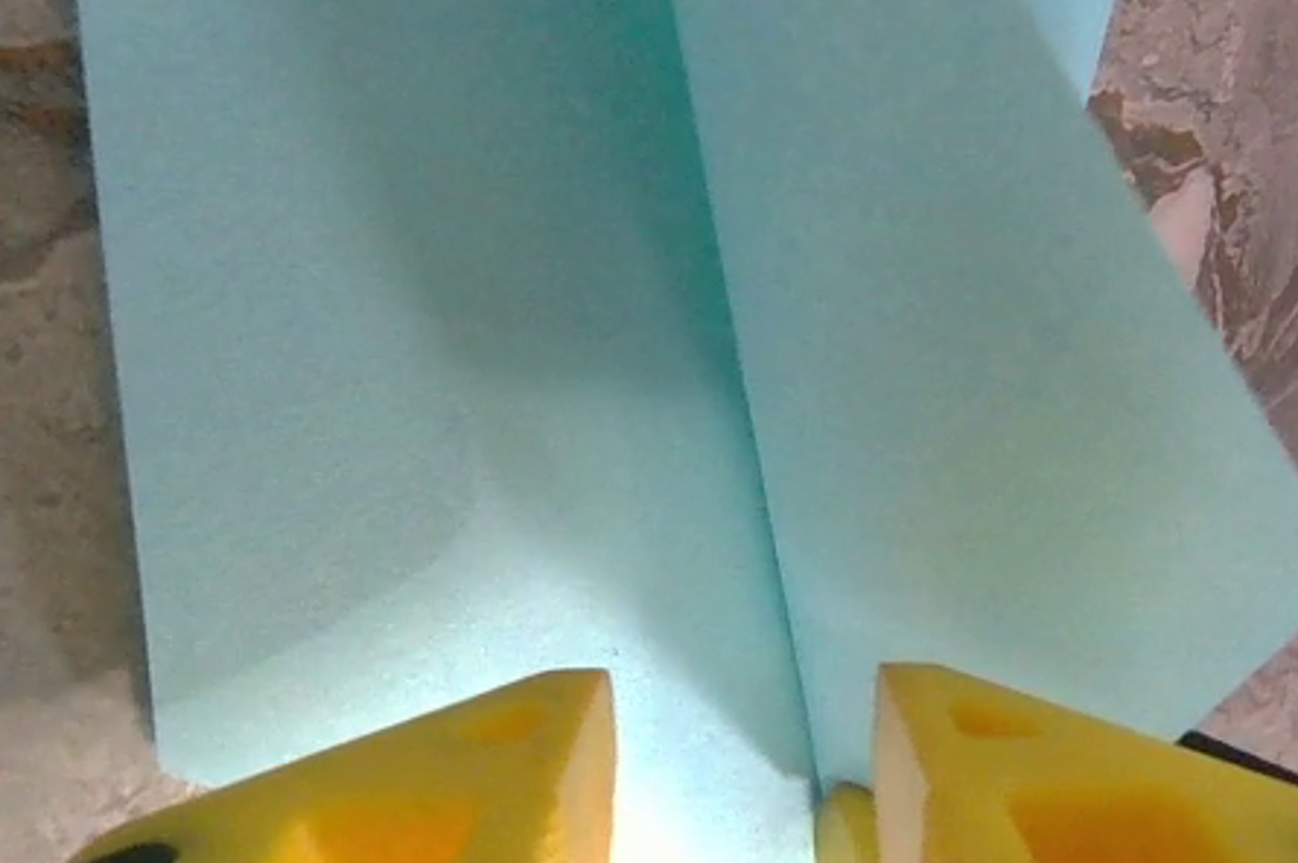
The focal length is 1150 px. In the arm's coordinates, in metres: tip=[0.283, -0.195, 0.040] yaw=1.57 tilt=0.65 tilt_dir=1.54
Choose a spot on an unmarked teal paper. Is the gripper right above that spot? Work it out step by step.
Unmarked teal paper: pixel (438, 450)
Where the gripper would land: (575, 560)
Gap right in the image ≈ -0.012 m
Gap up in the image ≈ 0.017 m
Image right, in the arm's axes = (cos(yaw), sin(yaw)) = (cos(1.57), sin(1.57)) = (0.001, 1.000)
Image up, in the arm's axes = (-sin(yaw), cos(yaw)) = (-1.000, 0.001)
Move = gap right × image right + gap up × image up = -0.012 × (0.001, 1.000) + 0.017 × (-1.000, 0.001) = (-0.017, -0.012) m
Goal = tip + move = (0.283, -0.195) + (-0.017, -0.012) = (0.266, -0.207) m
Distance to move = √((-0.017)² + (-0.012)²) = 0.021 m
Lined up (within 0.02 m)? 0.021 ≥ 0.02, so no
